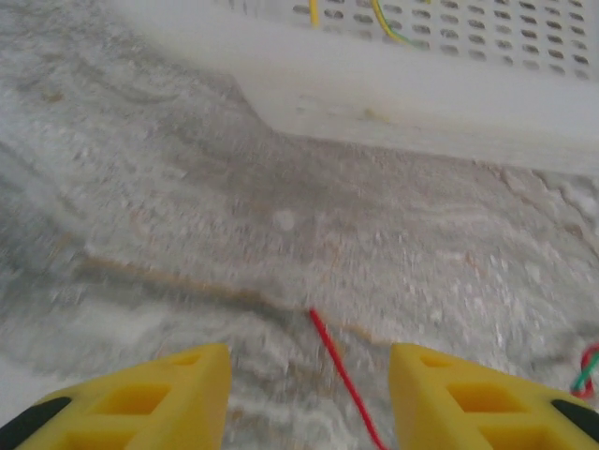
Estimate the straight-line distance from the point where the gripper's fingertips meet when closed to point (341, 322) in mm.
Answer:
71

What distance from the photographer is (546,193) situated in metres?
0.190

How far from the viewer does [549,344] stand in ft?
0.567

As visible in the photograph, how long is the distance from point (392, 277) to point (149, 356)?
110 mm

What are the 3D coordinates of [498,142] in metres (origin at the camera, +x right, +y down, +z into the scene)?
(0.103, -0.044, 0.193)

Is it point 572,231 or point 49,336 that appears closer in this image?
point 49,336

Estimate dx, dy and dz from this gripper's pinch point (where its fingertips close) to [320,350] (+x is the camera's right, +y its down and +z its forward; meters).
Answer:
(0.006, 0.019, 0.066)

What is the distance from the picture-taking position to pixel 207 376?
0.076m

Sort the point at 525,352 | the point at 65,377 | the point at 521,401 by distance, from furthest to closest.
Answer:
the point at 525,352 → the point at 65,377 → the point at 521,401

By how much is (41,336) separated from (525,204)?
0.230m

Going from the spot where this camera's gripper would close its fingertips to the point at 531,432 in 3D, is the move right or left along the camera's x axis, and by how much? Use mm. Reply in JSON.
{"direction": "right", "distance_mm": 35}

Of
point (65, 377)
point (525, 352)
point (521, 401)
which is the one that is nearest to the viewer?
point (521, 401)

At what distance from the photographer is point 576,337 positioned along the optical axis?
0.175 m

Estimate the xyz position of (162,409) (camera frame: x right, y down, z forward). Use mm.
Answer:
(-24, 31, 61)

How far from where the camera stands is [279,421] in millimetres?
150

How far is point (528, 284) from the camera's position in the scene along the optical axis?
0.584 feet

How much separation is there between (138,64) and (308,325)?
5.78 inches

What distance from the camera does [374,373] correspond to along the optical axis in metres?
0.159

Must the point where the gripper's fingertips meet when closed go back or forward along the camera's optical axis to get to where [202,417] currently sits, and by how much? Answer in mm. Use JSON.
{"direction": "back", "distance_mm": 21}

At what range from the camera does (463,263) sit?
17.6cm

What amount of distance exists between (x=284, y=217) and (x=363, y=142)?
55 millimetres

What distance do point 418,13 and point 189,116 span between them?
0.134 metres

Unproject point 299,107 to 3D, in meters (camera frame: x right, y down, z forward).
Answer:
(-0.002, -0.058, 0.182)

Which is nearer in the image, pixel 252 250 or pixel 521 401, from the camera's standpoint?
pixel 521 401

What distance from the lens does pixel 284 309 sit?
160 millimetres

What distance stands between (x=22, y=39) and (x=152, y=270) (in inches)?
4.96
